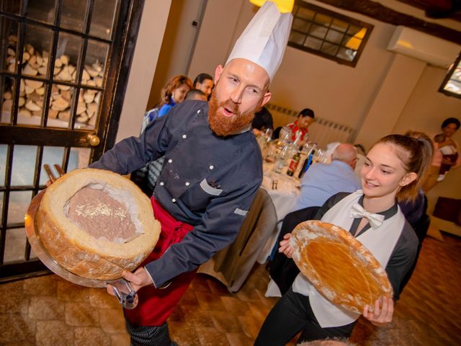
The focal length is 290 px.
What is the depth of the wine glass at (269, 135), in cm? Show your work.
Edges: (269, 128), (267, 141)
True size ≈ 18.1 cm
Size in pixels = √((269 - 267)² + (141 - 128)²) = 13 px
Depth = focal length · true size / size in pixels = 290 · 18.1 / 13 = 403.8 cm
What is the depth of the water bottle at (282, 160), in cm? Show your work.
Edges: (286, 143), (277, 172)
True size ≈ 36.9 cm
Size in pixels = √((286 - 277)² + (172 - 143)²) = 30 px
Depth = focal length · true size / size in pixels = 290 · 36.9 / 30 = 356.7 cm
